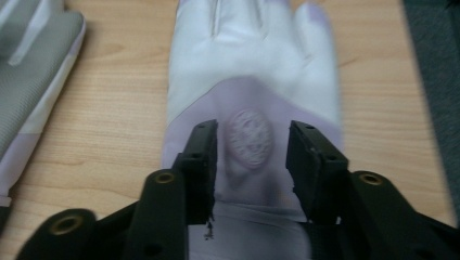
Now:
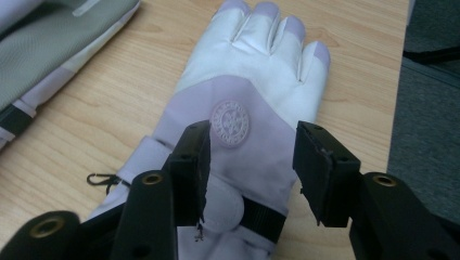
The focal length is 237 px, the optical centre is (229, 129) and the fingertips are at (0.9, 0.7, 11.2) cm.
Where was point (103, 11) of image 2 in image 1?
[45, 48]
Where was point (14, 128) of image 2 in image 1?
out of view
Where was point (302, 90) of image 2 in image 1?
[314, 66]
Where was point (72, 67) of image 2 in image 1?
[33, 129]
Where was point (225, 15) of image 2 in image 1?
[191, 5]
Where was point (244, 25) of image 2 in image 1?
[218, 11]
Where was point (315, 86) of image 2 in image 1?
[325, 56]
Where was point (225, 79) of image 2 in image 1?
[225, 86]
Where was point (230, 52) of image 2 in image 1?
[217, 49]
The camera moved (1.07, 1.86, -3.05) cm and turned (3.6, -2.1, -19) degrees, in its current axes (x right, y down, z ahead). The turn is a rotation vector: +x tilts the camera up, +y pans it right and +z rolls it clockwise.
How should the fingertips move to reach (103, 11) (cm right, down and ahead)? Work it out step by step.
In image 1: (45, 48)
Lens distortion: small
Corrected for the turn = (45, 48) rotated by (-3.6, 2.1, 19) degrees = (95, 15)
Parallax in x = 95 − 103 = -8 px, too small to triangulate
Estimated depth ≈ 20.2 cm
Right of the camera ≈ -10.9 cm
Down from the camera ≈ -10.2 cm
From the fingertips = (right, down, depth) − fingertips = (-10.9, -10.2, 20.2) − (0.9, 0.7, 11.2) = (-11.8, -10.9, 9.0) cm
Between the fingers? no
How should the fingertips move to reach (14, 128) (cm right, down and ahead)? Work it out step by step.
In image 1: out of view, so can't triangulate
Estimated depth ≈ 16.1 cm
Right of the camera ≈ -14.8 cm
Down from the camera ≈ -0.1 cm
From the fingertips = (right, down, depth) − fingertips = (-14.8, -0.1, 16.1) − (0.9, 0.7, 11.2) = (-15.7, -0.8, 4.9) cm
Between the fingers? no
